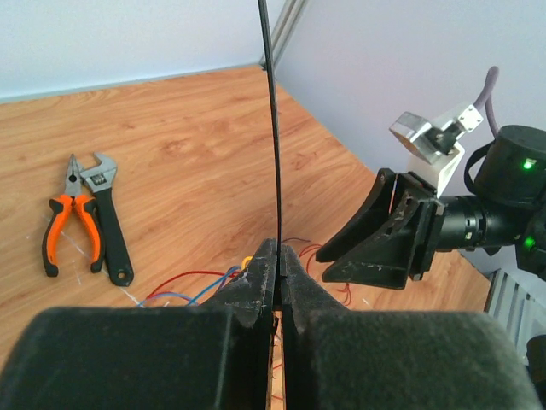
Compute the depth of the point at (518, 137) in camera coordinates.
29.5 cm

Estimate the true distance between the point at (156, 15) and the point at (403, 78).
48.3 cm

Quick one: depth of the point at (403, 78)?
68.7 cm

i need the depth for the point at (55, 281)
33.9 cm

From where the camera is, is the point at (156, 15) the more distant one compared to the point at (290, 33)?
no

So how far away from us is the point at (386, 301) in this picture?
51.7 cm

